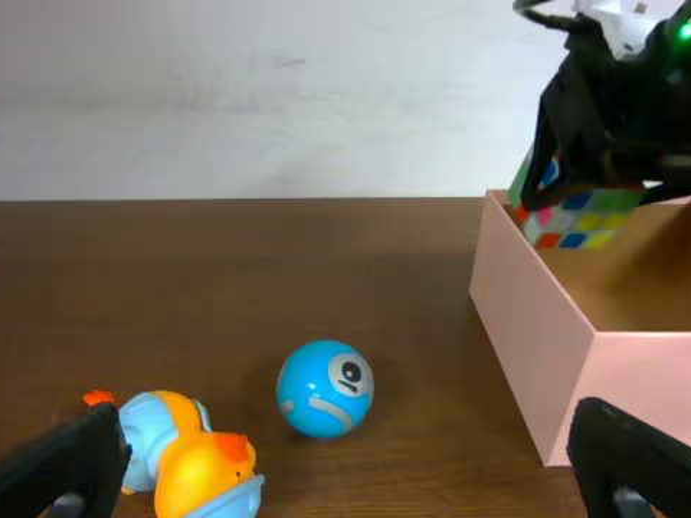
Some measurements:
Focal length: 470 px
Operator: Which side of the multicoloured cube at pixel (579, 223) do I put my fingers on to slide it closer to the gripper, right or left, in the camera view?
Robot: Right
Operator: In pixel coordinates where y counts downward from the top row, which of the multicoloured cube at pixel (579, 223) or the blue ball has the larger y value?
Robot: The blue ball
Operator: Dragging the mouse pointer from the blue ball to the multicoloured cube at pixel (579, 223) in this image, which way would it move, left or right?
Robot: Right
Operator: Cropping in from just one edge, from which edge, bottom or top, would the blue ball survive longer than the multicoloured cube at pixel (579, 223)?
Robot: Top
